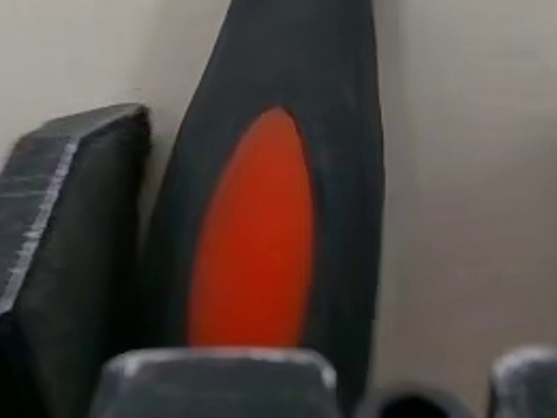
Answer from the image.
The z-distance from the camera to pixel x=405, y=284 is 10cm.
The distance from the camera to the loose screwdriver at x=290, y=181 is 8cm.
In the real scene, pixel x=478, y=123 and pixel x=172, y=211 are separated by 4cm, point to point.
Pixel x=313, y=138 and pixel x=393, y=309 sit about 2cm from each other.
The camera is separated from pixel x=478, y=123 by 10cm.
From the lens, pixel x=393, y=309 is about 10cm away.
